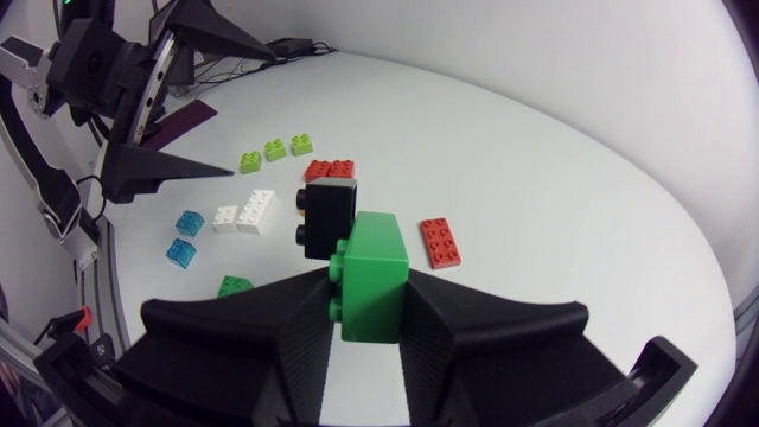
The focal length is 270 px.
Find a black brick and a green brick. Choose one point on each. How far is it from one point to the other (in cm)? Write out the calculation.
Black brick: at (326, 220), depth: about 10.7 cm
Green brick: at (374, 279), depth: about 7.7 cm
Offset across the image: about 2.4 cm
Depth offset = 10.7 - 7.7 = 3.0 cm
Total distance = sqrt(offset across the image^2 + depth offset^2) = sqrt(2.4^2 + 3.0^2) = 3.8 cm
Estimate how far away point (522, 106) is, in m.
0.553
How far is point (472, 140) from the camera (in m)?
0.446
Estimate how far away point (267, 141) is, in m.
0.483
